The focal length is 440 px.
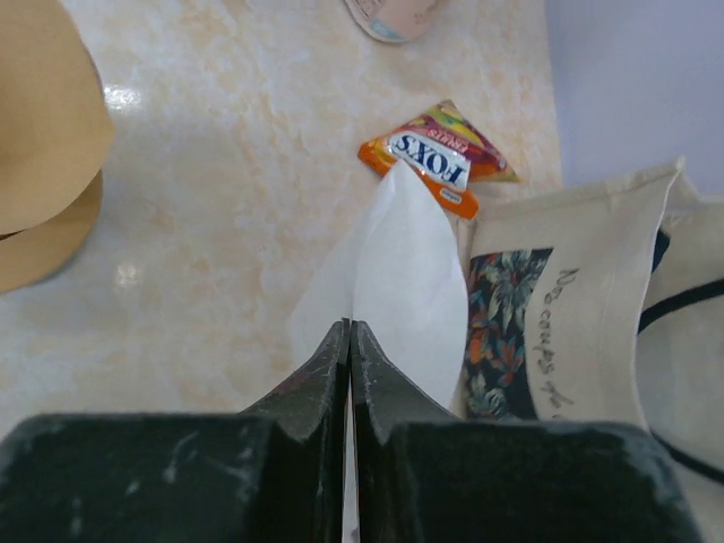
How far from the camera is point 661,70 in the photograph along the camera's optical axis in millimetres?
527

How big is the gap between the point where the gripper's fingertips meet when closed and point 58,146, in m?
0.14

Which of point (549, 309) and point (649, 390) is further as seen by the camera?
point (649, 390)

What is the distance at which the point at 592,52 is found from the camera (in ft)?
1.97

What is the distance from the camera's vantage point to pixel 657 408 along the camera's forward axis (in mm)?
428

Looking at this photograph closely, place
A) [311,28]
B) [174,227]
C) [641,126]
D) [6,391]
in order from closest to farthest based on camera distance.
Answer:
[6,391]
[174,227]
[311,28]
[641,126]

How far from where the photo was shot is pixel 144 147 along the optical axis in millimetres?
371

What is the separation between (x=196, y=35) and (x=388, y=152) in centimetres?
20.8

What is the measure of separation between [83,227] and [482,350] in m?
0.35

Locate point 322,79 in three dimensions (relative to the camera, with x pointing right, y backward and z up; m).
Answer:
(-0.041, -0.461, 0.204)

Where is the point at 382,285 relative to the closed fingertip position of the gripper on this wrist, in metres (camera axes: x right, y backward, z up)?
(0.012, -0.028, 0.016)

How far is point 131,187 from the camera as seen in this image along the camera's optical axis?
0.36 metres

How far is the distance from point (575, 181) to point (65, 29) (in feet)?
2.04

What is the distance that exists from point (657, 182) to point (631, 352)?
131 millimetres

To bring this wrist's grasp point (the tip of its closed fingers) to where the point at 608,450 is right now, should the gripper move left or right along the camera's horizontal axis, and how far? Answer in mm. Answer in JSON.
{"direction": "right", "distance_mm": 22}

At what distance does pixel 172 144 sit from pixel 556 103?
0.54 m

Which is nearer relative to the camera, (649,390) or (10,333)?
(10,333)

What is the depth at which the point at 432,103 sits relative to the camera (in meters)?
0.53

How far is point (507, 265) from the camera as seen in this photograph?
423mm

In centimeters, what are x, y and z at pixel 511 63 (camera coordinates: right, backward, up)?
(20.7, -60.5, 29.1)

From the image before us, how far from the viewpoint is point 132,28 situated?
377 mm

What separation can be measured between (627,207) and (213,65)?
0.38 metres

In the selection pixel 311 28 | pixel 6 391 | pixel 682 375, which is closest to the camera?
pixel 6 391

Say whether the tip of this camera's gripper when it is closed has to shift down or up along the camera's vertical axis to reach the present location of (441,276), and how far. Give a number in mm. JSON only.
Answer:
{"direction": "up", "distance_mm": 20}

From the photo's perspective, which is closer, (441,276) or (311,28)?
(441,276)

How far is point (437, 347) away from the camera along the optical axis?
0.589 feet

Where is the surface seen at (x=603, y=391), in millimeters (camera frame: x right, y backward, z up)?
(159, -289, -77)
